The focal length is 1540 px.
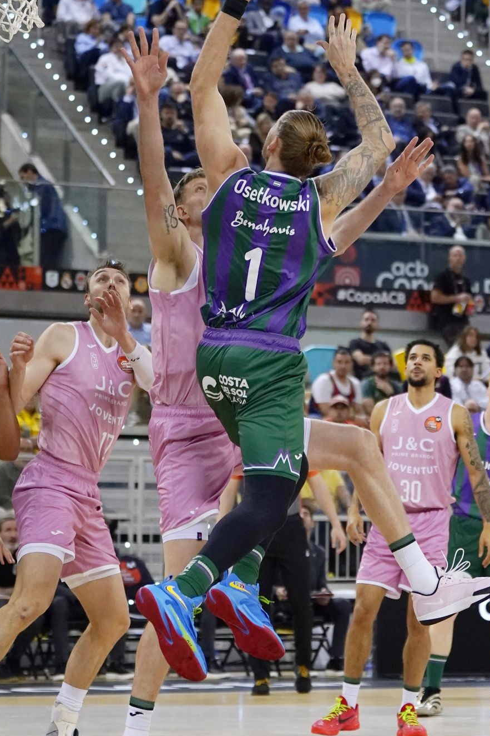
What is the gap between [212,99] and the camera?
5.91 meters

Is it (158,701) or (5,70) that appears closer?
(158,701)

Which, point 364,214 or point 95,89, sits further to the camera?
point 95,89

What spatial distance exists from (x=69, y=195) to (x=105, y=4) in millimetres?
5441

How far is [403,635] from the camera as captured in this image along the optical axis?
14.1 m

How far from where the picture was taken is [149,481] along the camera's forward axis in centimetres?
1515

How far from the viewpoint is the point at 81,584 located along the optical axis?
7557 millimetres

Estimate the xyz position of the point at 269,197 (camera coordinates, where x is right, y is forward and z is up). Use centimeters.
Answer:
(9, 595, 66)

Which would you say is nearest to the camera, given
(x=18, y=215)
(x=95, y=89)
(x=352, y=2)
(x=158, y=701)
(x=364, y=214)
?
(x=364, y=214)

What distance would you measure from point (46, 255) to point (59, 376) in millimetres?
10172

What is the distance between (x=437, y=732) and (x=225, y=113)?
5.20 meters

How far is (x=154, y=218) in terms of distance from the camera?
21.1ft

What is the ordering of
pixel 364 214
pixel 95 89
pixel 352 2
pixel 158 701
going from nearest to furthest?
pixel 364 214
pixel 158 701
pixel 95 89
pixel 352 2

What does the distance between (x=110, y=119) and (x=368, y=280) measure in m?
3.97

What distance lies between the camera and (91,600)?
7559 millimetres

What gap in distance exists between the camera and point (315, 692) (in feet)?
42.3

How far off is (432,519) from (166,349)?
3931 mm

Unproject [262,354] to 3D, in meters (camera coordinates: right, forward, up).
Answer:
(0.07, 5.80, 0.05)

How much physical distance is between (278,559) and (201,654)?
24.3 feet

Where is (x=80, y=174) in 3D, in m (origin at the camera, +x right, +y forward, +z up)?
(-1.93, 18.07, 2.28)

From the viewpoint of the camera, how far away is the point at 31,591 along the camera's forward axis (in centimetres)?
719

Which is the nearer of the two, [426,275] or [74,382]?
[74,382]

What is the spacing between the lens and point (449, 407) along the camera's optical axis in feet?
34.5
